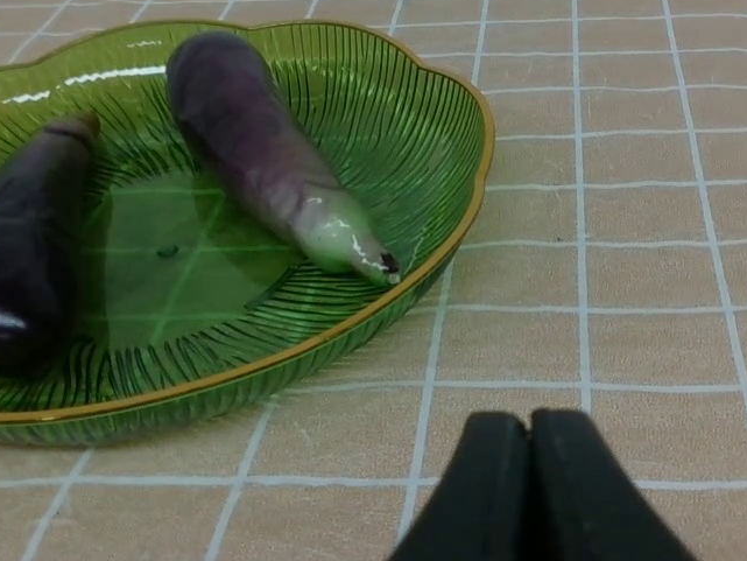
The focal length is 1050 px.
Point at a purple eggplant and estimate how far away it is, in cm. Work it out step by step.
Location: (234, 119)
Opposite edges: (236, 199), (314, 146)
Apparent size = sqrt((314 - 236)^2 + (199 - 146)^2) = 94 px
True size: about 3.4 cm
Depth = focal length * true size / apparent size = 1050 * 3.4 / 94 = 38.0 cm
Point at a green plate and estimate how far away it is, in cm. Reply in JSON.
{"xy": [215, 315], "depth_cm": 36.6}
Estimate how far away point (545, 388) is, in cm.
32.7
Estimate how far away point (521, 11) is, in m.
0.571
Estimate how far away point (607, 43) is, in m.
0.532
